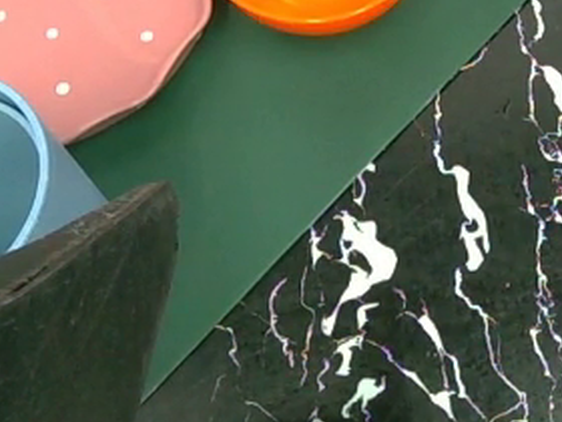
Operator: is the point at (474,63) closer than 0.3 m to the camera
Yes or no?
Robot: No
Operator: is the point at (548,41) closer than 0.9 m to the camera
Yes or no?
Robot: Yes
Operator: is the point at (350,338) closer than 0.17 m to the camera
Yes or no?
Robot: No
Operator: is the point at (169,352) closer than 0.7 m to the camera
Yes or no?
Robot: Yes
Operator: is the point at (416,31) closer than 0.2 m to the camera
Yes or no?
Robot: No
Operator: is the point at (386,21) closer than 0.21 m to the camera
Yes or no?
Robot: No
